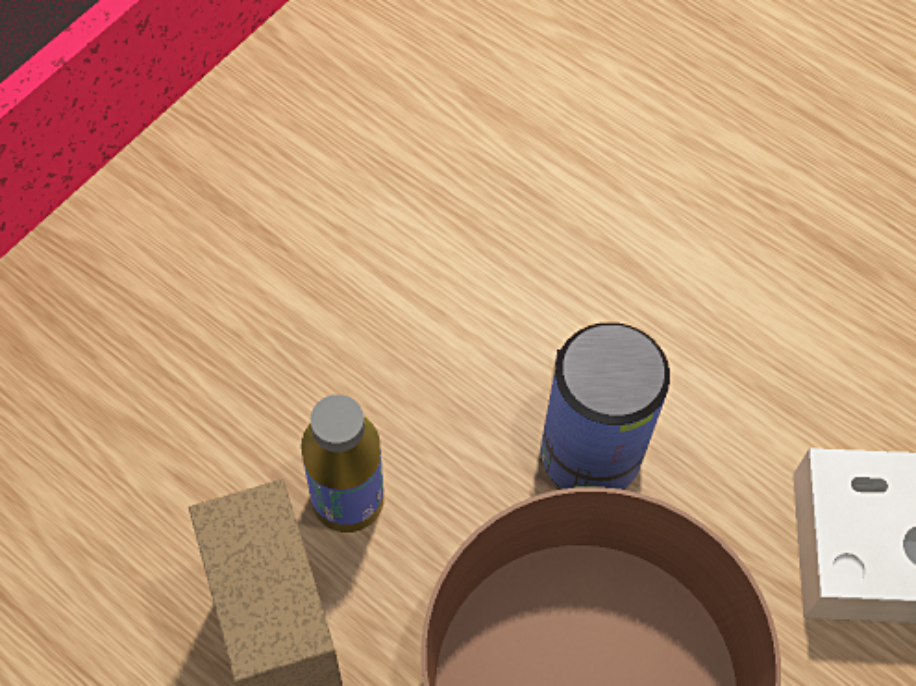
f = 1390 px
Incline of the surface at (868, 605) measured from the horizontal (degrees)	88°
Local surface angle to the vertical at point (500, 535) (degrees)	4°
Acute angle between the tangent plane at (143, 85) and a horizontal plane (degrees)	90°
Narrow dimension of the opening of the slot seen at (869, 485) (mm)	10 mm
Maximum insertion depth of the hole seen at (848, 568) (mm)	4 mm
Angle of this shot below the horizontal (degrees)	62°
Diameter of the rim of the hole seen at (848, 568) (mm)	19 mm
